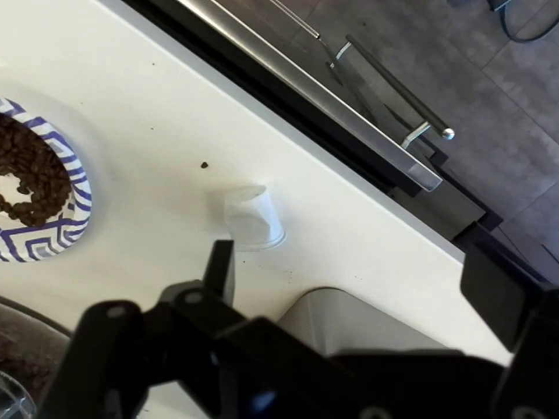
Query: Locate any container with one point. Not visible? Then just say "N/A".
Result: (254, 220)
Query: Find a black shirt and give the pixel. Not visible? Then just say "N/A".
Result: N/A
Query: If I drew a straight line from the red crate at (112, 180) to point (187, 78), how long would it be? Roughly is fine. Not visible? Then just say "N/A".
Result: N/A
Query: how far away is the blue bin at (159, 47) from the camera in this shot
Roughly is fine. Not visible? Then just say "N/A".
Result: N/A
